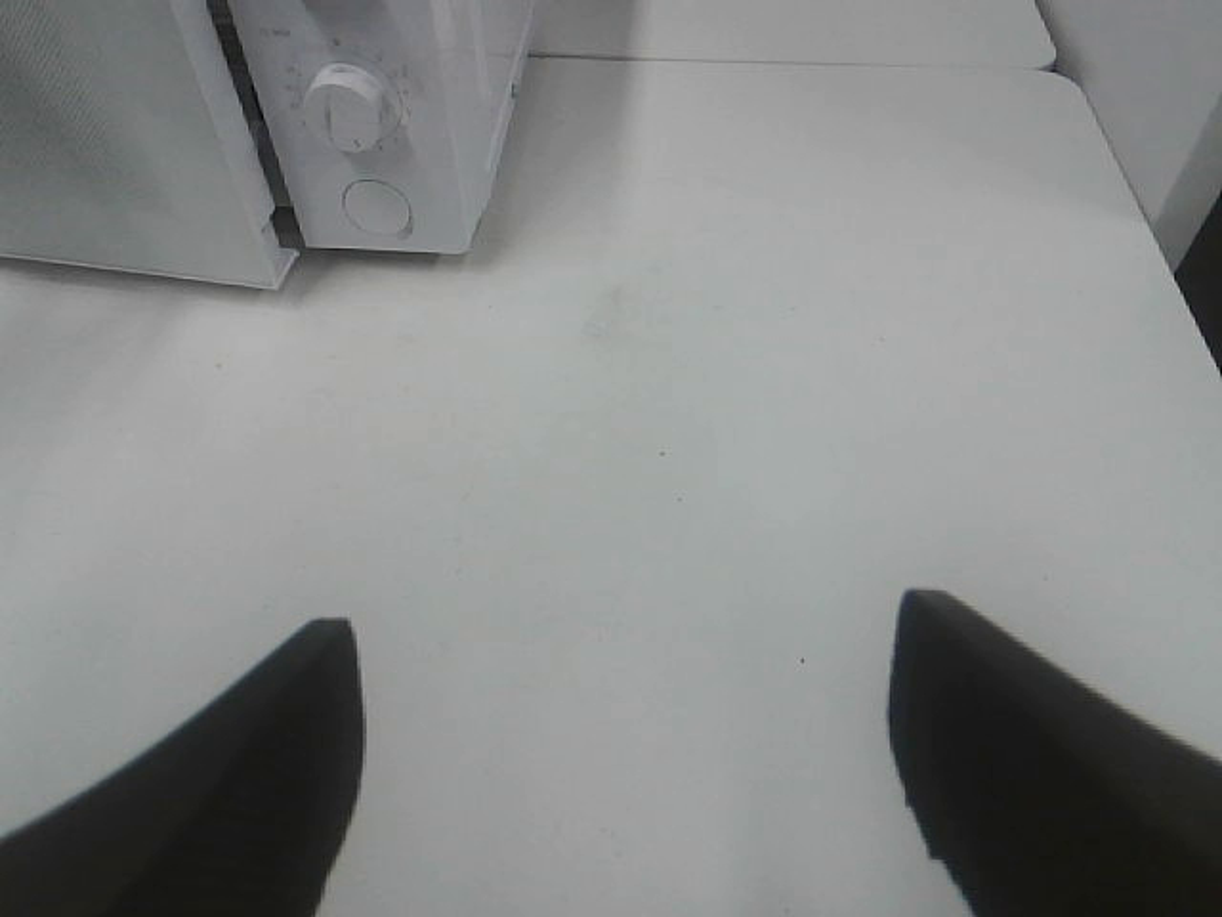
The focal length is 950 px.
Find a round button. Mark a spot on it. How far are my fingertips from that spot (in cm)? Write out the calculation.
Where the fingertips would meet: at (612, 671), depth ≈ 12.0 cm
Round button: at (375, 205), depth ≈ 49.5 cm
Forward = object depth - fingertip depth = 49.5 - 12.0 = 37.5 cm
Right of the fingertips ≈ -12.2 cm
Down from the fingertips ≈ -14.4 cm
Straight-line distance = √(forward² + right² + down²) = √(37.5² + (-12.2)² + (-14.4)²) = 42.0 cm
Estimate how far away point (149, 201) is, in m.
0.50
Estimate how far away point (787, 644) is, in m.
0.38
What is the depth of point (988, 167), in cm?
59.2
